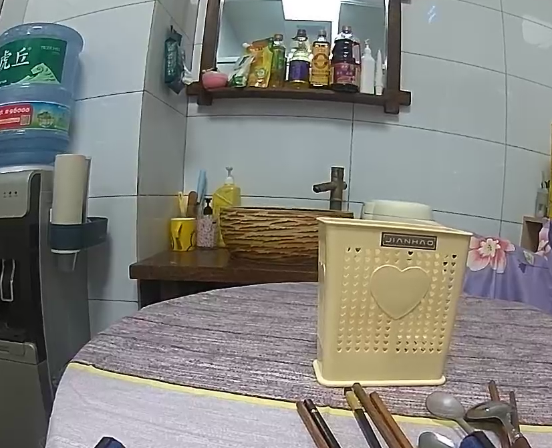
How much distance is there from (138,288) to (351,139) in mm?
875

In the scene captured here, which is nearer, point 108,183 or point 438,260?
point 438,260

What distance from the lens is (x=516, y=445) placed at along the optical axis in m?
0.232

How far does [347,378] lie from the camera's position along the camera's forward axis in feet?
1.198

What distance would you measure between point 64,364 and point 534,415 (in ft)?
3.532

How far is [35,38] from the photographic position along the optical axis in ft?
2.790

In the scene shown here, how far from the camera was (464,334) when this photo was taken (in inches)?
20.81

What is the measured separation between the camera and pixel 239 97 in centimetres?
144.8

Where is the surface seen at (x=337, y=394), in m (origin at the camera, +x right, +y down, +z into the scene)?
(0.055, 0.153, 0.344)

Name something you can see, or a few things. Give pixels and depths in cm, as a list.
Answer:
- cream holder (392, 306): 35.7 cm

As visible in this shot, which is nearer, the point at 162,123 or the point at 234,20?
the point at 162,123

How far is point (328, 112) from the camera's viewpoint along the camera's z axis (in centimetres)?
143.8

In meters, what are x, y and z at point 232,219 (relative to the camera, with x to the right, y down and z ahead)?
(-0.114, -0.014, 1.094)

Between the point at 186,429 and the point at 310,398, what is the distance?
0.379ft

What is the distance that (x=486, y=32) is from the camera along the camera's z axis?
1.365 metres

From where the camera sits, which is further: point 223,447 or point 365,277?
point 365,277

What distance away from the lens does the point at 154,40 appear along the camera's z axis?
1103 mm

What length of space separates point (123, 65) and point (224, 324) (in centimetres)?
88.5
